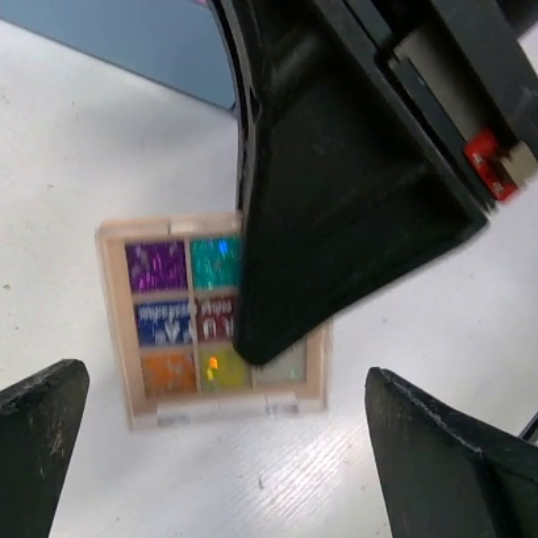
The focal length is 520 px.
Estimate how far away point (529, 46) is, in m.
0.53
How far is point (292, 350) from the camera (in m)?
0.17
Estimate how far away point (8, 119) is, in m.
0.29
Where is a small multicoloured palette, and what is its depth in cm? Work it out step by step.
Pixel: (171, 270)
Edges: (206, 215), (225, 409)
Size in pixels = √((225 - 206)² + (409 - 215)²) = 195 px
True size ≈ 6.3 cm
Distance from the camera = focal length · true size / size in pixels = 520 · 6.3 / 195 = 16.8 cm
